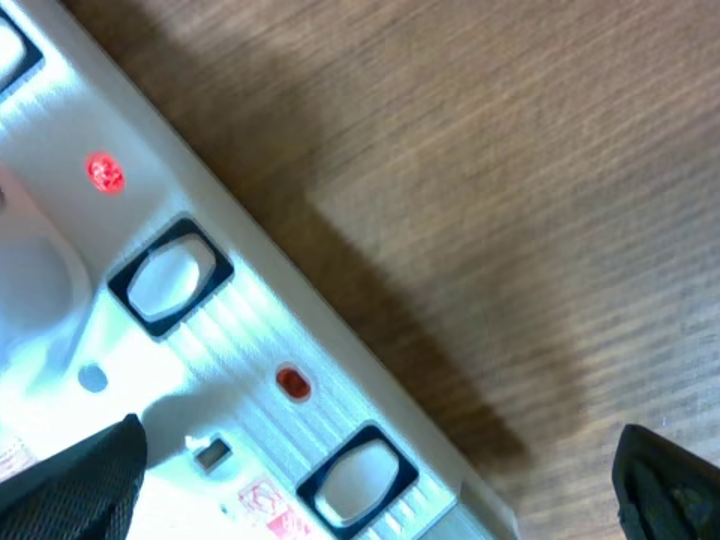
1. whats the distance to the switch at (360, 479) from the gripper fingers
Roughly 0.007 m
